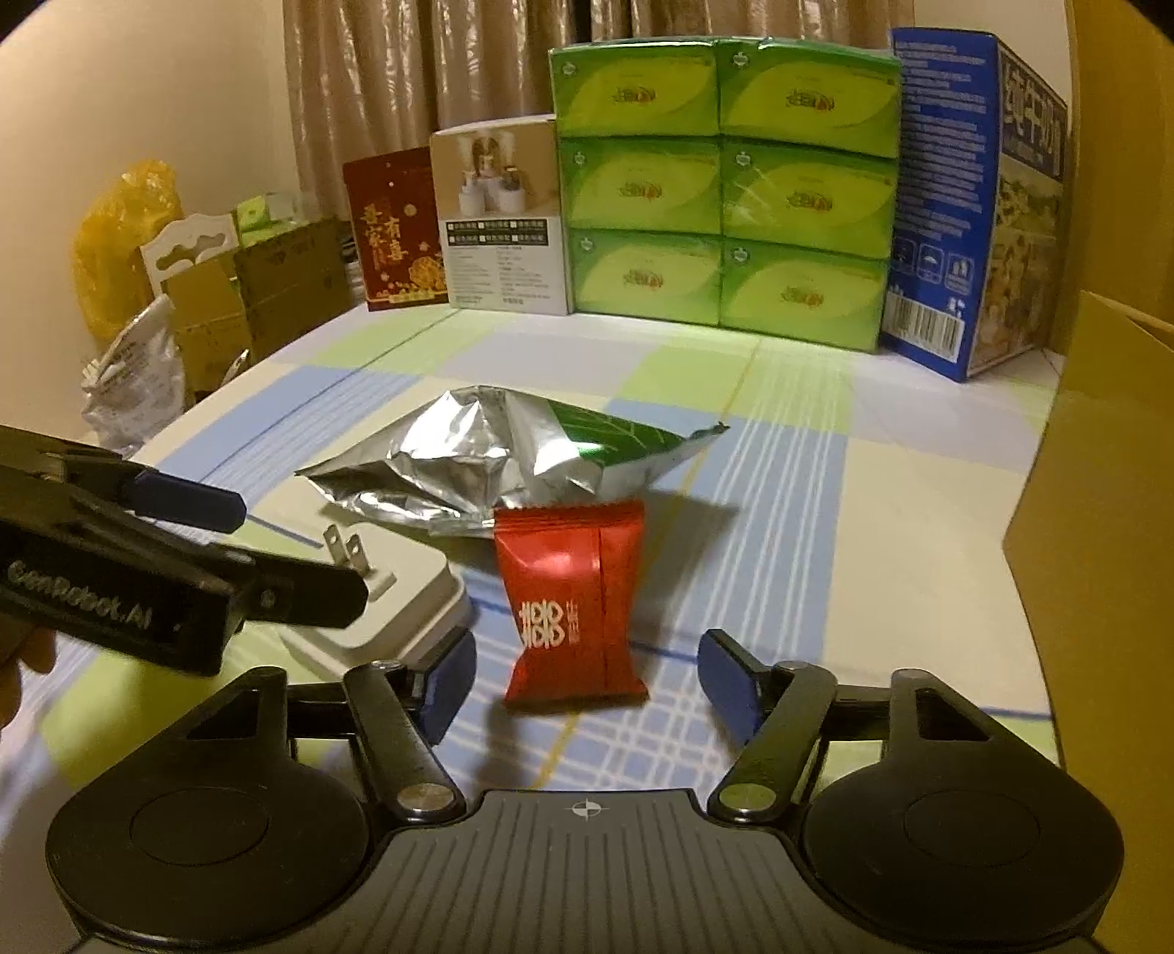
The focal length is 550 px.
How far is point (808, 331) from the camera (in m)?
0.402
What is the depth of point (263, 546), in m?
0.247
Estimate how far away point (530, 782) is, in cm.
15.3
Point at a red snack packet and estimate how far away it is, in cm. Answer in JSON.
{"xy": [569, 564], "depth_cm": 16.0}
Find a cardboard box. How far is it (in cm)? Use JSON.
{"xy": [984, 127], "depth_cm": 23.3}
